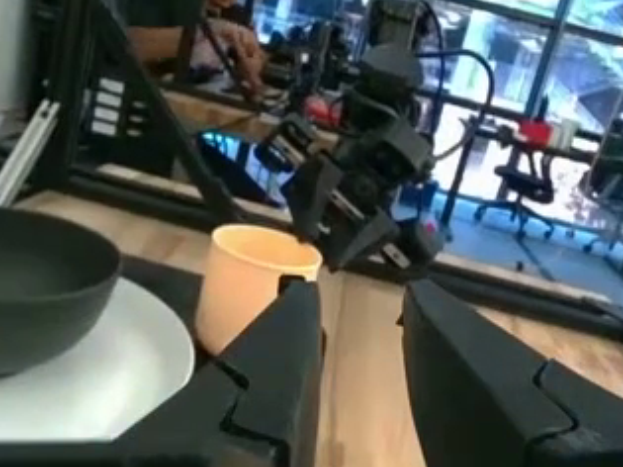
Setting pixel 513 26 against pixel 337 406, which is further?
pixel 513 26

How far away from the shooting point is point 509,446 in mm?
68

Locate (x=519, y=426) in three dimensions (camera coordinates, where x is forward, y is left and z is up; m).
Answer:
(0.065, -0.021, -0.019)

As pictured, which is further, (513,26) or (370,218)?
(513,26)

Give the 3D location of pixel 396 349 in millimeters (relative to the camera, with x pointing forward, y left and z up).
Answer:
(594, -78, -105)

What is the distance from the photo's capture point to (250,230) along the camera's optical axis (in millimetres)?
518

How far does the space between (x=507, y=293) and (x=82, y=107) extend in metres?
0.551

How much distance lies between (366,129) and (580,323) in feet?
1.238

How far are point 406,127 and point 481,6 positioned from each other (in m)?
4.126

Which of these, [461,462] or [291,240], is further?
[291,240]

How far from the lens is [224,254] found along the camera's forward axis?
465mm

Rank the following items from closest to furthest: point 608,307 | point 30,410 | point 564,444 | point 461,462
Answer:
1. point 564,444
2. point 461,462
3. point 30,410
4. point 608,307

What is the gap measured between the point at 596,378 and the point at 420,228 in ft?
0.789

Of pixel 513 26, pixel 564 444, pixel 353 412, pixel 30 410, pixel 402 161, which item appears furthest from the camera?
pixel 513 26

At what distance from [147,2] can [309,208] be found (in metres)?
1.551

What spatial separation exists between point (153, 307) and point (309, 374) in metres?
0.430

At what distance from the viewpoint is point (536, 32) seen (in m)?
4.271

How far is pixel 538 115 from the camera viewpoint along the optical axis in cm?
438.6

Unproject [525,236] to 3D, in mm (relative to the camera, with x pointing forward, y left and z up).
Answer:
(4390, -1455, -16)

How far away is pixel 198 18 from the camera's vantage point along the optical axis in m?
1.906

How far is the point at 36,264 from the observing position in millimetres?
447

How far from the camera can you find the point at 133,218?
0.755 metres

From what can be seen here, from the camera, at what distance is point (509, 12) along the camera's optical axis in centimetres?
426.7
